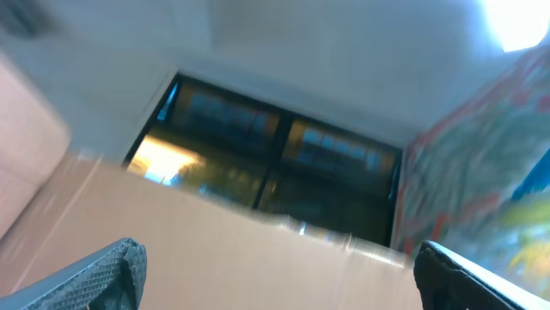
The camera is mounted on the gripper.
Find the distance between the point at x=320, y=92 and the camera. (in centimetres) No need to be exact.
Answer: approximately 248 centimetres
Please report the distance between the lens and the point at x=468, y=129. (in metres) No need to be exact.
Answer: approximately 1.92 metres
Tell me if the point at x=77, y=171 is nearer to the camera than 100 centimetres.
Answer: yes
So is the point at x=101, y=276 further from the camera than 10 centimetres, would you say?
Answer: no
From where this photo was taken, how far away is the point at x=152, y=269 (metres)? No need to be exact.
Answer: approximately 0.61 metres
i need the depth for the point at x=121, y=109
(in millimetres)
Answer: approximately 2501 millimetres
